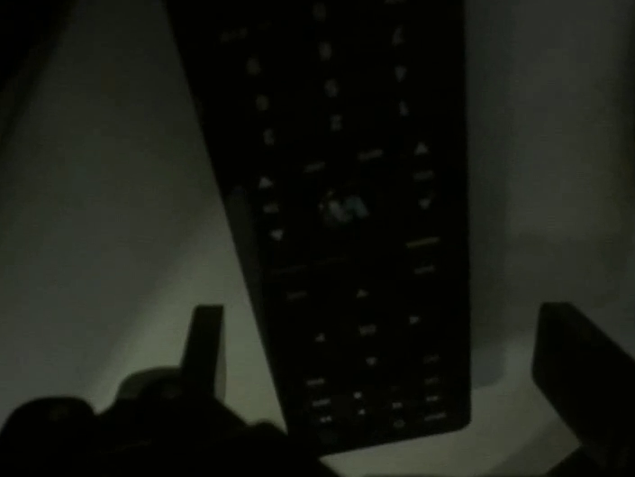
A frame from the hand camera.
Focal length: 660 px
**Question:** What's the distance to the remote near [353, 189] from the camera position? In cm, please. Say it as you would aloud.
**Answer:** Fifteen centimetres.

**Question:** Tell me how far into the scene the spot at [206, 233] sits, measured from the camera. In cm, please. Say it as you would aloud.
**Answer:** Sixteen centimetres.

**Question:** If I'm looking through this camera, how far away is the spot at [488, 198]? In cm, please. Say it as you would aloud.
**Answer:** Seventeen centimetres.

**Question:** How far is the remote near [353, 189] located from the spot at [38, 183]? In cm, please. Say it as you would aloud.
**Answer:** Seven centimetres.

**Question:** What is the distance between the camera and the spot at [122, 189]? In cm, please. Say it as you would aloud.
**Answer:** Fifteen centimetres.

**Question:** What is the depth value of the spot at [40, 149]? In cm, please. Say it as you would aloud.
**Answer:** Fourteen centimetres.

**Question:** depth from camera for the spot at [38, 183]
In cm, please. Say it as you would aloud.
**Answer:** Fifteen centimetres.

